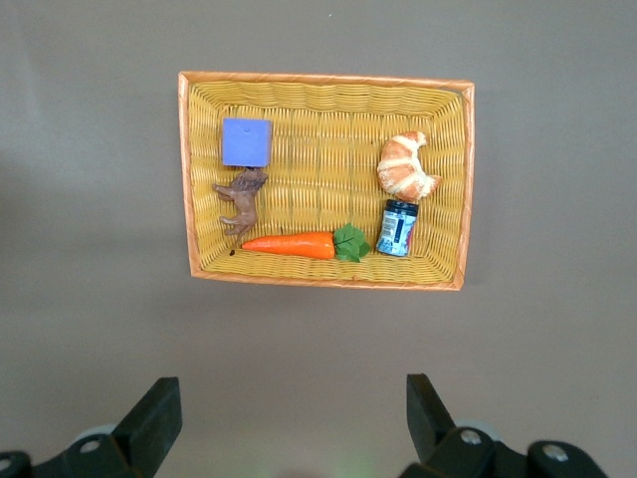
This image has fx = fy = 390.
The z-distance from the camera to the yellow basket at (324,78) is 491 millimeters.
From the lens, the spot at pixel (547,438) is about 641 millimeters away.
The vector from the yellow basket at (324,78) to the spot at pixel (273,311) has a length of 352 millimeters.
